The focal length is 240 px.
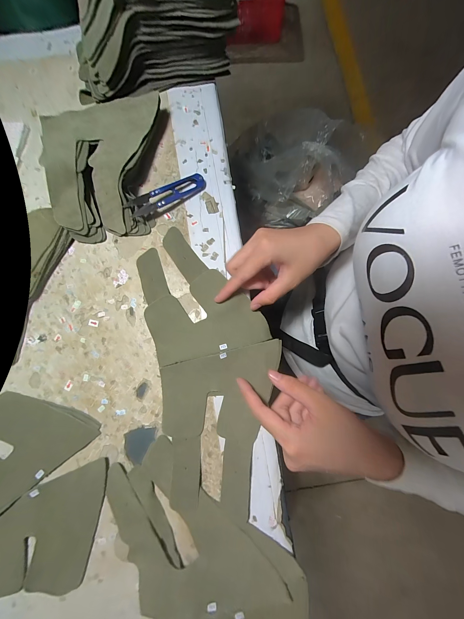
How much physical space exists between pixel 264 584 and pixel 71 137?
0.52m

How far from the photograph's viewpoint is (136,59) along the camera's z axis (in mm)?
298

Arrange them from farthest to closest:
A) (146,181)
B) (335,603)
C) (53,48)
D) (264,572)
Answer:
(335,603)
(53,48)
(146,181)
(264,572)

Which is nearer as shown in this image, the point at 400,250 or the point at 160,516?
the point at 400,250

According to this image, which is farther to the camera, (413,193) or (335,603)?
(335,603)

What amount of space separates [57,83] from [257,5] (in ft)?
5.69

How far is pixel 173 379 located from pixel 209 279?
12.3 centimetres

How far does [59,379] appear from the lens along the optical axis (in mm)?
268

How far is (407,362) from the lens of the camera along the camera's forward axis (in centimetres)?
17.3

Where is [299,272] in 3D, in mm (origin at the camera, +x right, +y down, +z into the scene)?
(70, -38, 246)

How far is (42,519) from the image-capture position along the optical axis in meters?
0.24

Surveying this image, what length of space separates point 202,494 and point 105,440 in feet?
0.39

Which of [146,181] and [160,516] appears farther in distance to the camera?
[146,181]

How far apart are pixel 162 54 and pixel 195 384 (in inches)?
16.16

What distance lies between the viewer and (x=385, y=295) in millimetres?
185

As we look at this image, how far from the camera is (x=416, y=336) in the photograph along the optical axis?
16.7 centimetres

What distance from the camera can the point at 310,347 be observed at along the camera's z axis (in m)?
0.34

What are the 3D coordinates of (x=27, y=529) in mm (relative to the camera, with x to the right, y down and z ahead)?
(-203, 219, 233)

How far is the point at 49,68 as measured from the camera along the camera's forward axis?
34.4 centimetres

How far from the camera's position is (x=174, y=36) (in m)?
0.28

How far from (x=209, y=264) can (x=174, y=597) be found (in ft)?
1.12

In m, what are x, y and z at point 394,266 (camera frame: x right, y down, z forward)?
(0.123, -0.033, 0.178)

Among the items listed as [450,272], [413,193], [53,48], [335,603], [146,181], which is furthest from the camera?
[335,603]
